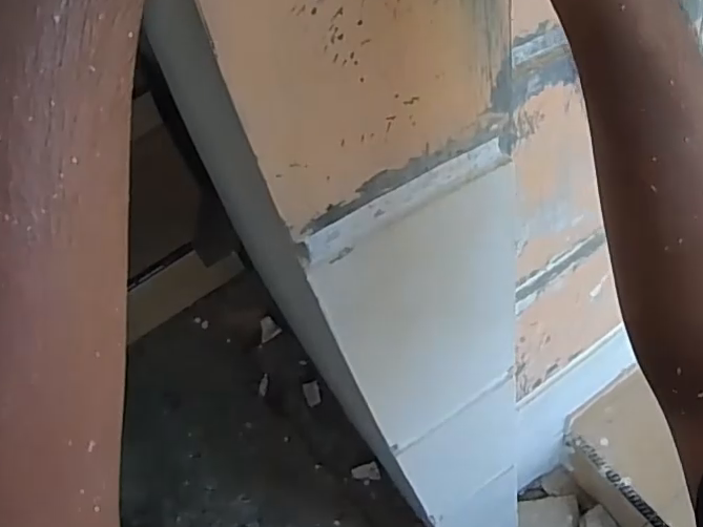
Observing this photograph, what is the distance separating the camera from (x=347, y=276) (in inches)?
16.59

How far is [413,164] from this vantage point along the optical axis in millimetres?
381

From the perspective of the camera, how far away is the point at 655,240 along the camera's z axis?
0.877ft

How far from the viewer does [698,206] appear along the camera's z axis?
0.246 m

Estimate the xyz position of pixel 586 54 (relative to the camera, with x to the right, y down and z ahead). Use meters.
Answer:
(0.094, -0.087, 0.243)

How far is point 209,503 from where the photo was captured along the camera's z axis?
5.190ft

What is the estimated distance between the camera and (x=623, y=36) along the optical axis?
22.4 cm

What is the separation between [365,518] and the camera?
1517 millimetres

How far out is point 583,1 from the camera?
22.4 cm

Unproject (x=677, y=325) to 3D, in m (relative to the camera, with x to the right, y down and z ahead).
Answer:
(0.156, 0.031, 0.282)

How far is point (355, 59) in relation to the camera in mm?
306
